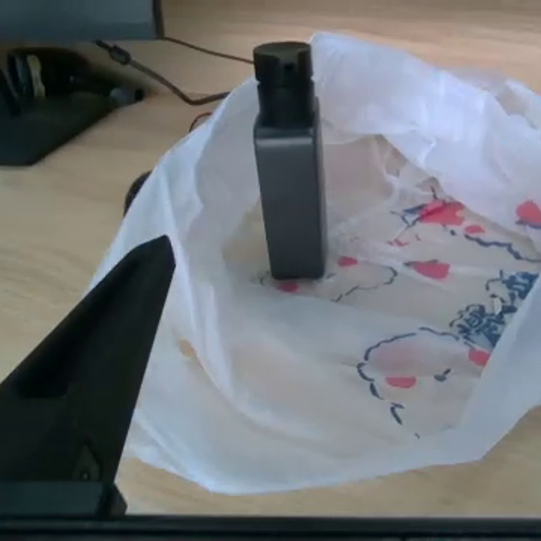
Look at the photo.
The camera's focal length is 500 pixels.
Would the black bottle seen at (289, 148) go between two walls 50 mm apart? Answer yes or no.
Yes.
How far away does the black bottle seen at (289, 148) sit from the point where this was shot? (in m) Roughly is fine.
0.27
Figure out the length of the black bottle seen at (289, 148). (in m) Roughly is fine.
0.14
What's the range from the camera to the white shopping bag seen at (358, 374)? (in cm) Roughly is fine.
23
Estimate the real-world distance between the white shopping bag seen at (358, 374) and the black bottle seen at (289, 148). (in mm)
126
